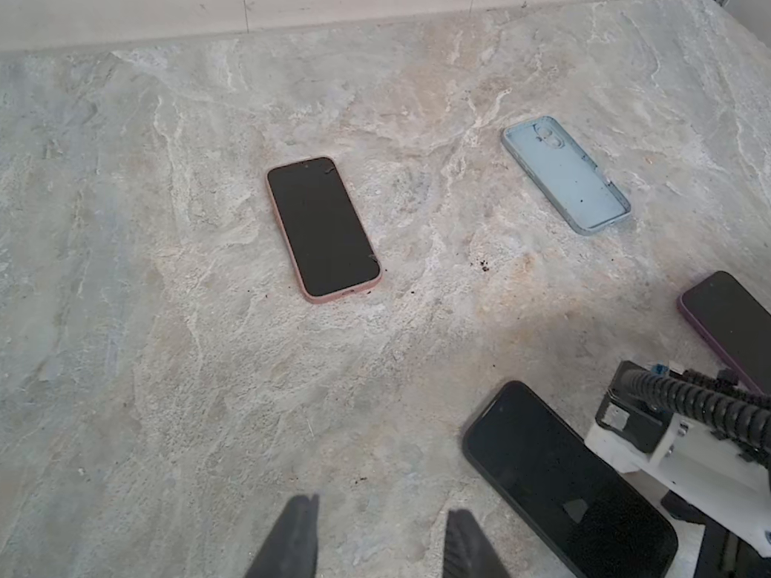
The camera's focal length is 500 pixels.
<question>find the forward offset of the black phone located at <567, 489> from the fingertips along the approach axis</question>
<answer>approximately 18.2 cm</answer>
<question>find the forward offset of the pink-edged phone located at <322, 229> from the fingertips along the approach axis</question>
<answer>approximately 35.3 cm</answer>
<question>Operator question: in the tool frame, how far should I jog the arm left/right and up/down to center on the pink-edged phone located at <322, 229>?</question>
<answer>left: 4.6 cm, down: 11.5 cm</answer>
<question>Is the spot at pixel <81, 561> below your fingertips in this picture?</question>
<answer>yes</answer>
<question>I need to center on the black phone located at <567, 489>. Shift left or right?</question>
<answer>right</answer>
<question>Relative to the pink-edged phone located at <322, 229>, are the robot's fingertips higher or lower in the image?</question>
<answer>lower</answer>
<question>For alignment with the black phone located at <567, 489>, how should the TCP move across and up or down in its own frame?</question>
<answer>right: 14.1 cm, down: 22.7 cm</answer>
